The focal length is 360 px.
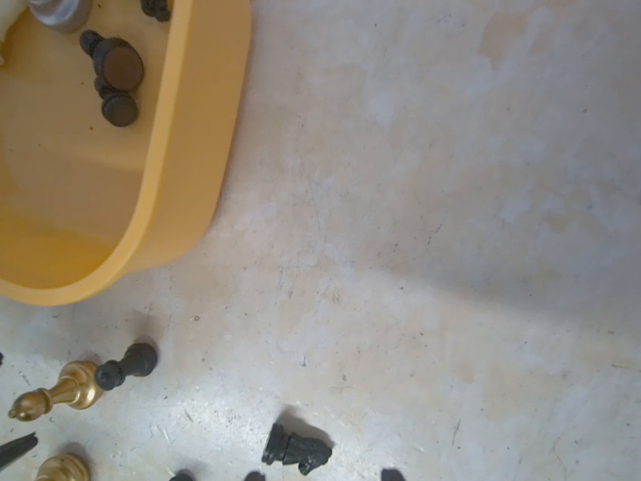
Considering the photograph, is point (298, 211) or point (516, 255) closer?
point (516, 255)

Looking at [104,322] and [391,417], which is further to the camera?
[104,322]

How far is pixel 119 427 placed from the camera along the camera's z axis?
199 mm

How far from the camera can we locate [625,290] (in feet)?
0.47

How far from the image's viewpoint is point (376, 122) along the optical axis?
164 mm

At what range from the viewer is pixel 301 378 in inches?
6.85

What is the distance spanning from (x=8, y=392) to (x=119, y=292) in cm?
10.2

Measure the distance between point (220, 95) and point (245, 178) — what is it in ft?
0.13

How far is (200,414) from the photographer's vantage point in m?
0.19

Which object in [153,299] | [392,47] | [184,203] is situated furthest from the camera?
[153,299]

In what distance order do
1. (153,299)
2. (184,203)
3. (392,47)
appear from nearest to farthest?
(184,203), (392,47), (153,299)

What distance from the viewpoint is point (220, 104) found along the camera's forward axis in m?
0.15

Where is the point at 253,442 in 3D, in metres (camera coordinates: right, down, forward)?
(-0.034, 0.097, 0.181)

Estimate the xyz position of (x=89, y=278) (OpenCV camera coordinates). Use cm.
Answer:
(-7.7, 1.2, 12.2)

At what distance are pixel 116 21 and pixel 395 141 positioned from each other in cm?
15.1

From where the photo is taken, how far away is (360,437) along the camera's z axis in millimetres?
168

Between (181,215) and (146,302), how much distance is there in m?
0.08

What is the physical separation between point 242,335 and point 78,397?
0.10 metres

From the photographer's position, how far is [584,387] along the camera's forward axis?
14.7 centimetres

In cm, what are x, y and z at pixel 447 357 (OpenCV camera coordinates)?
(5.7, 4.9, 15.9)

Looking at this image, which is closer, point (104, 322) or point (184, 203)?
point (184, 203)

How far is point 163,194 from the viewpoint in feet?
0.39

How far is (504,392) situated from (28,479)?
0.28 meters
